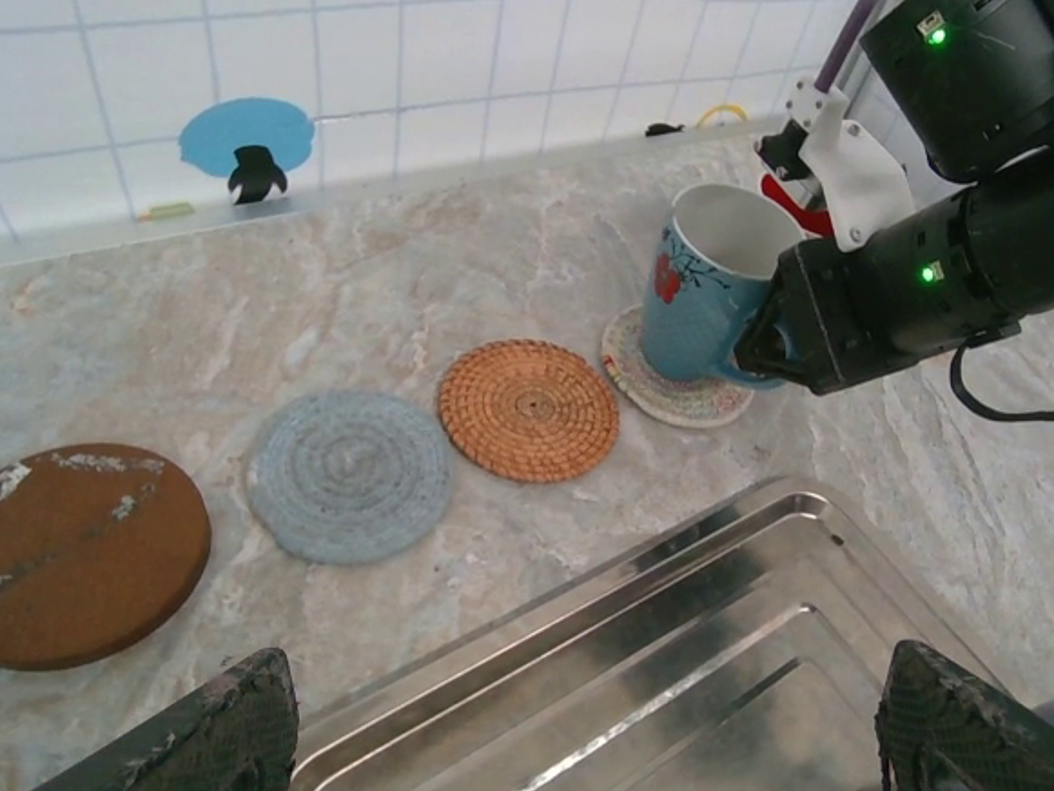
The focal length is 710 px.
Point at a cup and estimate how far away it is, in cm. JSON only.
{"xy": [722, 236], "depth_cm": 43.7}
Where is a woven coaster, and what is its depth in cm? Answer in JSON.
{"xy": [530, 412], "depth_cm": 42.2}
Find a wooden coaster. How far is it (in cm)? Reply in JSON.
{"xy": [102, 521], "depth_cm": 32.2}
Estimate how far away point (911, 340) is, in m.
0.30
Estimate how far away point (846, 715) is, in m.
0.35
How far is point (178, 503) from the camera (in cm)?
33.5
